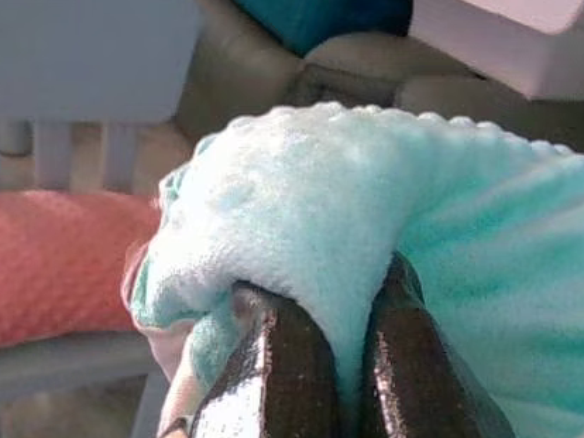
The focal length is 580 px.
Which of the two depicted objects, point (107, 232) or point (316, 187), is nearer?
point (316, 187)

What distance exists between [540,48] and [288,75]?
466 millimetres

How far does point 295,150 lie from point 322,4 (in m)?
1.112

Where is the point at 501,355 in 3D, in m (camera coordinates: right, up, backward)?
(0.040, -0.026, -0.108)

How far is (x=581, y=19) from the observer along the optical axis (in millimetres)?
912

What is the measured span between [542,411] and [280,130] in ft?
0.242

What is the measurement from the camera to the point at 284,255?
78 millimetres

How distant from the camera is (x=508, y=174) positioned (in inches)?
5.20

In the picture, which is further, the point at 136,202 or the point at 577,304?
the point at 136,202

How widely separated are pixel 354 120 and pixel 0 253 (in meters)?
0.671

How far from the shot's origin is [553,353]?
0.106 meters

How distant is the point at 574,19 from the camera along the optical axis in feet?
2.933

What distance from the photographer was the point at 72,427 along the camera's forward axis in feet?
3.094

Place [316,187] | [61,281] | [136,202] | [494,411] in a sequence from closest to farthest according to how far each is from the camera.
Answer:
[494,411], [316,187], [61,281], [136,202]

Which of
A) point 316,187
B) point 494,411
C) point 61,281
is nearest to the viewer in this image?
point 494,411

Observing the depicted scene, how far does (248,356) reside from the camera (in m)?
0.067

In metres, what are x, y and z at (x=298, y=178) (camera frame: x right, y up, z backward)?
(0.001, 0.007, -0.096)

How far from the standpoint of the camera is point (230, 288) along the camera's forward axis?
0.088 meters

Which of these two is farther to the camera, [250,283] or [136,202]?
[136,202]

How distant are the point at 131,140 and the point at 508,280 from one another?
2.643 feet

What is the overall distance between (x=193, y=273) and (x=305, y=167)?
0.027m

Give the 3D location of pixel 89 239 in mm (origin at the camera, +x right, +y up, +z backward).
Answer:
(-265, -27, -747)

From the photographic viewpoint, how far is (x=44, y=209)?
0.768 meters
